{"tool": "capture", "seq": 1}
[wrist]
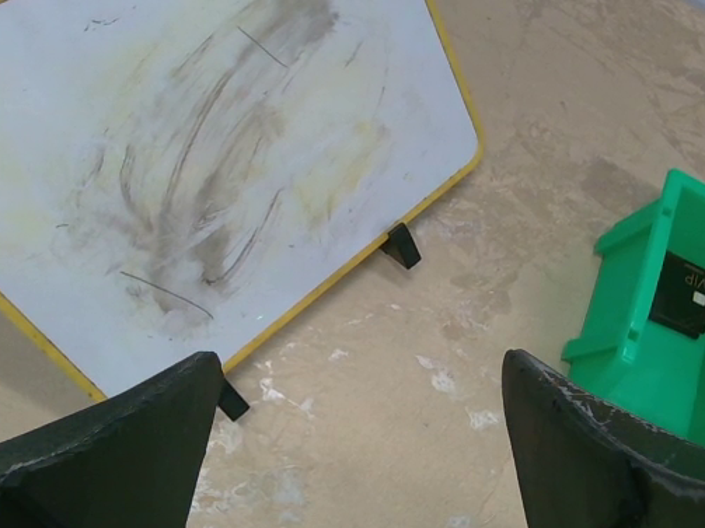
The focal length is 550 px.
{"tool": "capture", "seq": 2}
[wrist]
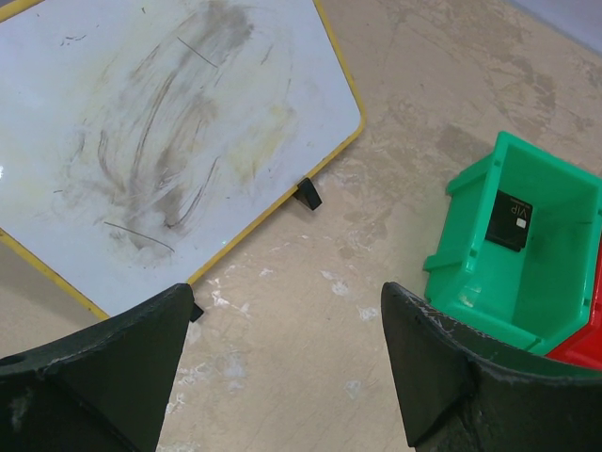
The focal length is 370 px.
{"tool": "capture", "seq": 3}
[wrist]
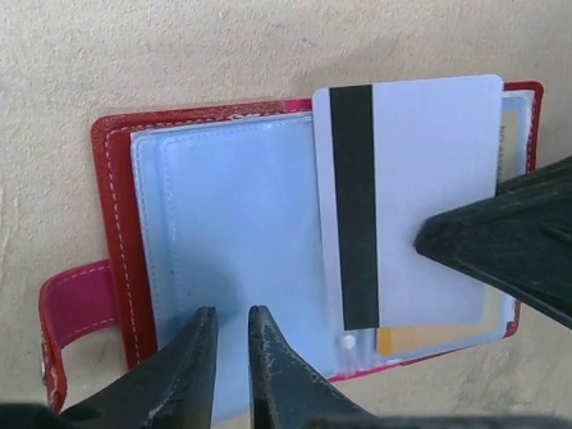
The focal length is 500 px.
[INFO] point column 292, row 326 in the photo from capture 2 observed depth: 33.9 centimeters.
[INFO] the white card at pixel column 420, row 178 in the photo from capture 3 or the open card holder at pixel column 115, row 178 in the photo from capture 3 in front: The open card holder.
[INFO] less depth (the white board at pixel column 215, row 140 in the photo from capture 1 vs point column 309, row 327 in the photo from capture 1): The white board at pixel column 215, row 140 in the photo from capture 1.
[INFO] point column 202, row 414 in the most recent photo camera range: 10.3 centimeters.
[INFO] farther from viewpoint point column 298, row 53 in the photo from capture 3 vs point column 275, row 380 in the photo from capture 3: Point column 298, row 53 in the photo from capture 3.
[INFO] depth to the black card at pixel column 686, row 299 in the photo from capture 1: 40.2 centimeters.
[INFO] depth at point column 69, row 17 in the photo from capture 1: 25.2 centimeters.
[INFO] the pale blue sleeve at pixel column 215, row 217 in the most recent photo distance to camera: 14.7 centimeters.
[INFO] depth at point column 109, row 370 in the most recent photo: 15.3 centimeters.
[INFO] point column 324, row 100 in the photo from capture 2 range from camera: 33.7 centimeters.
